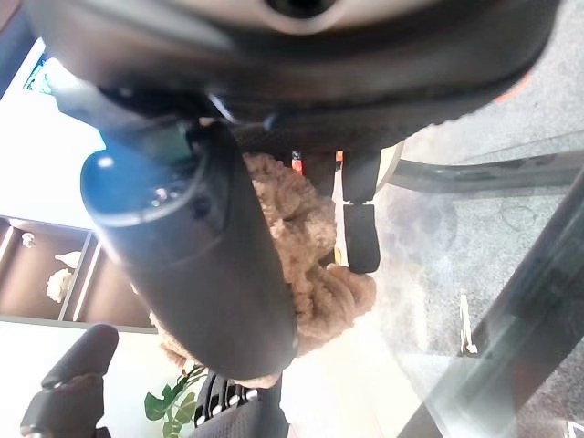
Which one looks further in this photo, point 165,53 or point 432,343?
point 432,343

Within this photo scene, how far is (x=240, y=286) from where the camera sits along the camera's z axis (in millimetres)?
72

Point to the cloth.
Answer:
[306, 265]

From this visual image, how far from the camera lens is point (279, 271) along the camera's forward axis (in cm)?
8.5

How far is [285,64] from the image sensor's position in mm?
48

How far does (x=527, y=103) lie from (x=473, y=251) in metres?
0.339

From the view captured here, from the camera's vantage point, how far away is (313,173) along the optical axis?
0.117 metres

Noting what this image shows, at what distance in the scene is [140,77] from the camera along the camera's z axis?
0.047m

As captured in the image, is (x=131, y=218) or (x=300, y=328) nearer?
(x=131, y=218)

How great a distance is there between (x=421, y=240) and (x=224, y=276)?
32.06 inches

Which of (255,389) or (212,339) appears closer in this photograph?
(212,339)

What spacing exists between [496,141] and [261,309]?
0.777 m

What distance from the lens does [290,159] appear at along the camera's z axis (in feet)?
0.346

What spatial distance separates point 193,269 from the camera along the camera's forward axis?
6.4cm

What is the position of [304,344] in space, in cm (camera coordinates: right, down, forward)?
(0.5, 4.4, 10.2)

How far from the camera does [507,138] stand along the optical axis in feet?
2.021

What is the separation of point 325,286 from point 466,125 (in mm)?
830

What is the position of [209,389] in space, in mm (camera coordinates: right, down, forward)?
(-60, 118, 199)
